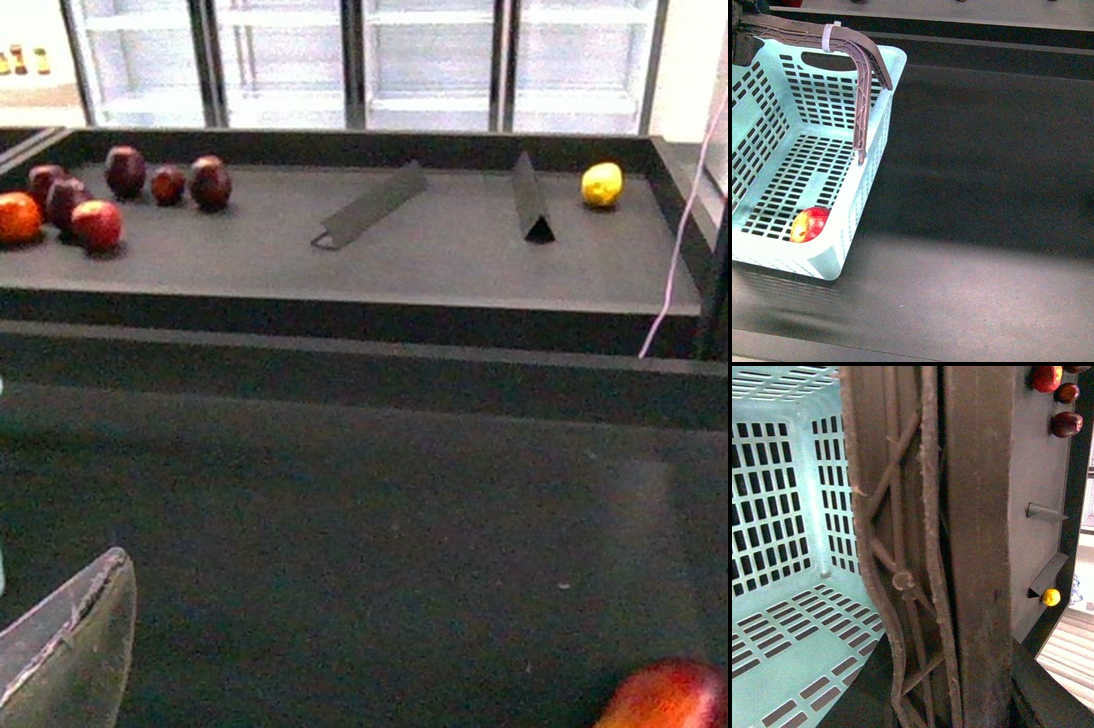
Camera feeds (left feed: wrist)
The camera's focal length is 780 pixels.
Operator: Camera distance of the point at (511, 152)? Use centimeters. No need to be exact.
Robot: The camera is separated from the point at (511, 152) by 145cm.
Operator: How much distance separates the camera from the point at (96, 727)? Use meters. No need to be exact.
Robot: The point at (96, 727) appears at a camera distance of 0.09m.
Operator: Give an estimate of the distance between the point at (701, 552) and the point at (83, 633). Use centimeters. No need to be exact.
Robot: The 3D distance between the point at (701, 552) and the point at (83, 633) comes to 65cm.
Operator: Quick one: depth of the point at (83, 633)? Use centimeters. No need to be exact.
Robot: The range from the camera to the point at (83, 633) is 8cm.
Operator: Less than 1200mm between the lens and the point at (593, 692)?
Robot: Yes
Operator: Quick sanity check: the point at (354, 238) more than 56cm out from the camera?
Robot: Yes
